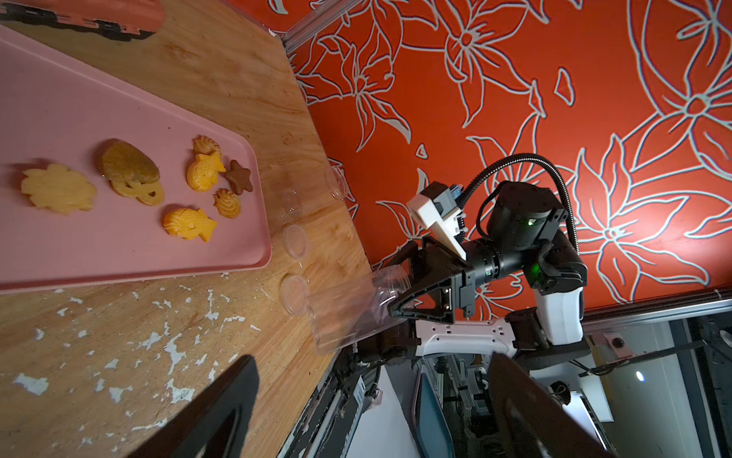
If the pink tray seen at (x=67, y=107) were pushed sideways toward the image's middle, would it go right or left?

right

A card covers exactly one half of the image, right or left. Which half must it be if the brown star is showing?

right

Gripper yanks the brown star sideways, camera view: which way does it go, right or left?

right

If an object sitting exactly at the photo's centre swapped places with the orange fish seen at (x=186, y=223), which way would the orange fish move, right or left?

right

